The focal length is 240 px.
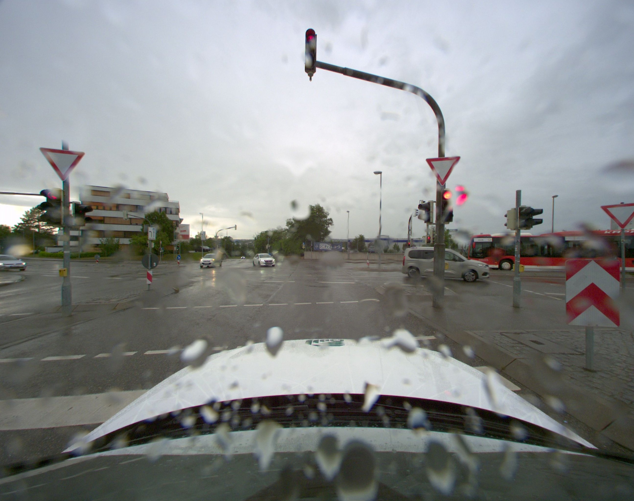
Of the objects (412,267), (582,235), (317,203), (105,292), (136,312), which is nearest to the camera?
(136,312)

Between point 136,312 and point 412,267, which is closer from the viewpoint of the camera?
point 136,312

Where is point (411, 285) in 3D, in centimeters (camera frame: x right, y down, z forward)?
(390, 157, 1027)

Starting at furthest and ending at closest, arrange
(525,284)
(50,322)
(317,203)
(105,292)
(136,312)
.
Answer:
1. (317,203)
2. (105,292)
3. (136,312)
4. (50,322)
5. (525,284)

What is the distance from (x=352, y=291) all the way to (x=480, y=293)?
4.67m

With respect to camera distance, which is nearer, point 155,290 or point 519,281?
point 519,281

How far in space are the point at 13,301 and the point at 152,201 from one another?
62.2 m

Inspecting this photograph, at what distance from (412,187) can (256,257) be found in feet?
74.7

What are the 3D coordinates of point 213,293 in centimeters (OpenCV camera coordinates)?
(-410, 166, 901)

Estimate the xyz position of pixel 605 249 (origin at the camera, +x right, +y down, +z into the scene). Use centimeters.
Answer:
(2105, 0, 1757)

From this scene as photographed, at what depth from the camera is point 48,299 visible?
8.32 m

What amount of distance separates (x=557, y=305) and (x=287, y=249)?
217 ft

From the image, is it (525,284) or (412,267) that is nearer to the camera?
(525,284)

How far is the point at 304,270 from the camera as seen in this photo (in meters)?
18.8

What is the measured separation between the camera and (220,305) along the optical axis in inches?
269

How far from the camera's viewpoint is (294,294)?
845 cm

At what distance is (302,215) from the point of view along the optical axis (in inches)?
1975

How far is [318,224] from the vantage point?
4831 cm

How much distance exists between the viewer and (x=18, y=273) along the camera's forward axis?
21250 millimetres

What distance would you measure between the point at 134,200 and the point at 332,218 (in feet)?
160

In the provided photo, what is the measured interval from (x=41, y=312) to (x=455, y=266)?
52.2 ft

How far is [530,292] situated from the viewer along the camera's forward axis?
2.97 metres

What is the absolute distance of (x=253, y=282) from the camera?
11.9 meters
